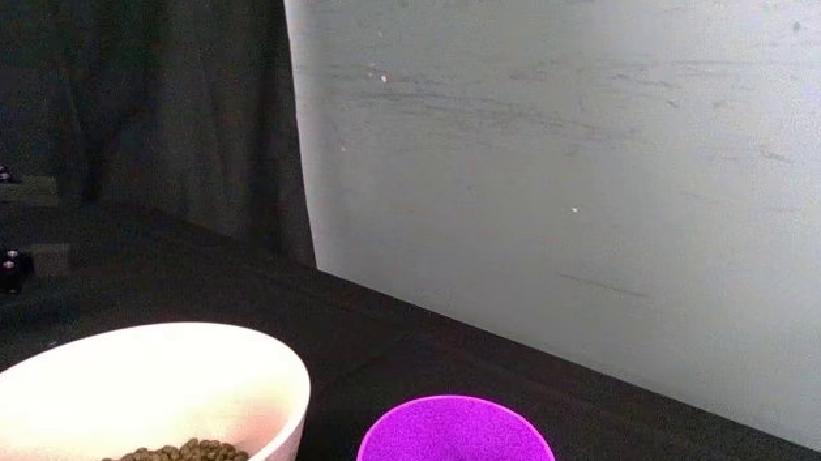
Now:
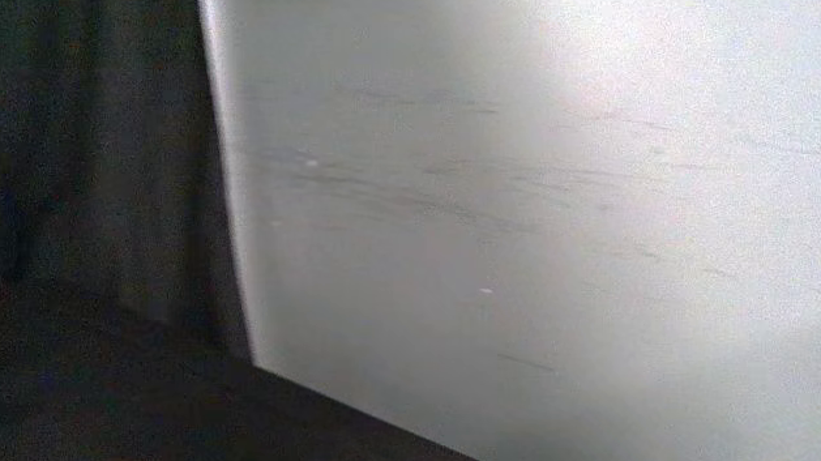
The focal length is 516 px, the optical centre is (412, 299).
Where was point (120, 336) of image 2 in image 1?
[192, 246]
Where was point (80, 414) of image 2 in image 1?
[156, 310]
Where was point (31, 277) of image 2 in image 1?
[105, 198]
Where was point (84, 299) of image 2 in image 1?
[155, 216]
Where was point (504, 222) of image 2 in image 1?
[596, 129]
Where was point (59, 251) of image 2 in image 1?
[130, 172]
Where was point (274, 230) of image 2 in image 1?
[341, 155]
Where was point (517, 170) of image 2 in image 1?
[615, 67]
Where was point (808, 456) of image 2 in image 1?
out of view
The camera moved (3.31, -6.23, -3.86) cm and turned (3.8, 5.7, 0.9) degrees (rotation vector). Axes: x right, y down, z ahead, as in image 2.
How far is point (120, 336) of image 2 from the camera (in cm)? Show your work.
In image 1: (192, 246)
Lens distortion: small
With the camera's turn undone = (192, 246) rotated by (-3.8, -5.7, -0.9) degrees = (129, 283)
Disparity in y = 283 - 336 = -53 px
Pixels from centre = 283 - 299 = -16 px
Depth = (focal length × move down - pixels from centre × move ahead) / disparity = (516 × (-6.23) - (-16) × (-3.86)) / (-53) = (-3214.68 - 61.76) / (-53) = -3276.44 / (-53) = 61.8 cm
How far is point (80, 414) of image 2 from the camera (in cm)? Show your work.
In image 1: (156, 310)
Lens distortion: small
With the camera's turn undone = (156, 310) rotated by (-3.8, -5.7, -0.9) degrees = (88, 351)
Disparity in y = 351 - 414 = -63 px
Pixels from centre = 351 - 299 = 52 px
Depth = (focal length × move down - pixels from centre × move ahead) / disparity = (516 × (-6.23) - 52 × (-3.86)) / (-63) = (-3214.68 - (-200.72)) / (-63) = -3013.96 / (-63) = 47.8 cm
